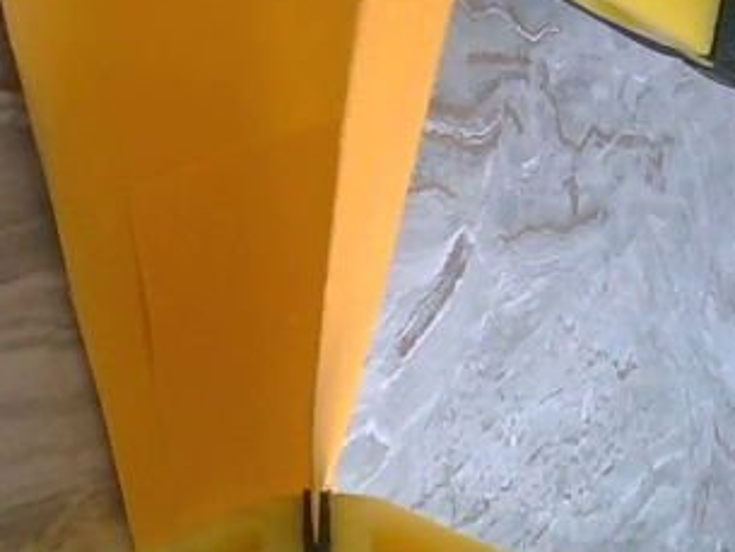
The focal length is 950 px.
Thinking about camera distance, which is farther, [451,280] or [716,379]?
[716,379]

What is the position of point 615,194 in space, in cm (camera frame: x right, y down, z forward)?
(5.2, -1.7, 20.2)

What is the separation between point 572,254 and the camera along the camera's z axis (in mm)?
185

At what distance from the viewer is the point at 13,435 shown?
8.2 cm

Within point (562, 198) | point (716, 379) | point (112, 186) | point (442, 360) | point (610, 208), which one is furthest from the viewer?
point (716, 379)

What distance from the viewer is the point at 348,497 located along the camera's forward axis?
0.294 feet

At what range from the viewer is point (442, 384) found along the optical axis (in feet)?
0.482

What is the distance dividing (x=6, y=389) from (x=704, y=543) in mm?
257

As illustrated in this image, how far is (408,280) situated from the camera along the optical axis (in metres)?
0.135

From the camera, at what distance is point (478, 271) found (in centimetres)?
15.3

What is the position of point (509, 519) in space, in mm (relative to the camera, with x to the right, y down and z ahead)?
(25, 43, 174)

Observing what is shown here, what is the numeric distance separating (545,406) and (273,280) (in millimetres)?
108

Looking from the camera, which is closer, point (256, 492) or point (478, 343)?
point (256, 492)

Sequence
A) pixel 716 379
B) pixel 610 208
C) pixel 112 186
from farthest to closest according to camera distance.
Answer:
pixel 716 379, pixel 610 208, pixel 112 186

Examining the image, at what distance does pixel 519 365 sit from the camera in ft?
0.558

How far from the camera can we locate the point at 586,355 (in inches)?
7.77

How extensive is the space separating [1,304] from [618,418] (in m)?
0.165

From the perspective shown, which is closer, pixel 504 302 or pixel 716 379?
pixel 504 302

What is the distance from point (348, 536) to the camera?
3.21 inches

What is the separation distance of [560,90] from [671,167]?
0.235 feet

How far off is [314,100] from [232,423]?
0.102 ft

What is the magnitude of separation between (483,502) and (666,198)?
0.337ft

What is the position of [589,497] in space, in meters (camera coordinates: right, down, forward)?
(0.046, 0.046, 0.206)
